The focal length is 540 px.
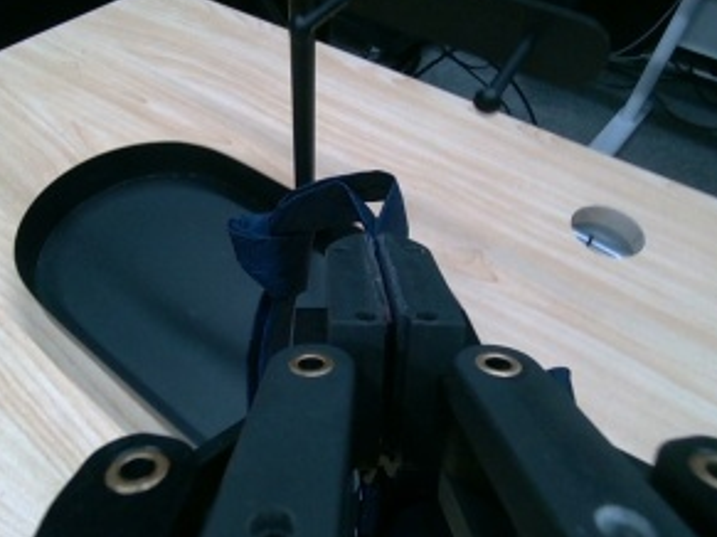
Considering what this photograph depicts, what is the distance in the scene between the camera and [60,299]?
1.027 ft

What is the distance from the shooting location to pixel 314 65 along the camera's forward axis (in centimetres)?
24.8

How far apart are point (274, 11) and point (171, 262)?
4.248 ft

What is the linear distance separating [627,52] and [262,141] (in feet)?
5.470

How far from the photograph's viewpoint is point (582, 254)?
0.366m

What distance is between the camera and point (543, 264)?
35.7cm

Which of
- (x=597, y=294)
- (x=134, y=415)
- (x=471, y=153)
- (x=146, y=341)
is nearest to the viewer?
(x=134, y=415)

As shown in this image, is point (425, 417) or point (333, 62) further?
point (333, 62)

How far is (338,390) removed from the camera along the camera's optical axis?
67 mm

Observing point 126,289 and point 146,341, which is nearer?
point 146,341

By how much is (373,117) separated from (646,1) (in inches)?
62.70

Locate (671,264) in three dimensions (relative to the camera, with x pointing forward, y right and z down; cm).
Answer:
(36.5, 20.7, -0.3)

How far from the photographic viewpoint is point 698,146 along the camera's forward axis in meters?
1.528

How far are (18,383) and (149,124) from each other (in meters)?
0.235

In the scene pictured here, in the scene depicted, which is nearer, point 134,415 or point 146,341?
point 134,415

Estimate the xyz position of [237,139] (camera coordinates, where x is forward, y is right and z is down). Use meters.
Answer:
(0.423, -0.097, -0.104)

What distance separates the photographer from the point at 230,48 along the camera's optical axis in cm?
51.2

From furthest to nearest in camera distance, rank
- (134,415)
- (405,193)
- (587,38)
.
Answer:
1. (405,193)
2. (134,415)
3. (587,38)

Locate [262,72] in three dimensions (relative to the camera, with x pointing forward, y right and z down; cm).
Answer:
(48.7, -8.9, -18.1)

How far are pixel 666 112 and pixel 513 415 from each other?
1.861m

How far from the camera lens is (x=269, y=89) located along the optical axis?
1.543 ft

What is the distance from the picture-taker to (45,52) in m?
0.489

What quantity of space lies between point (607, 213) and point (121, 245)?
0.342 metres
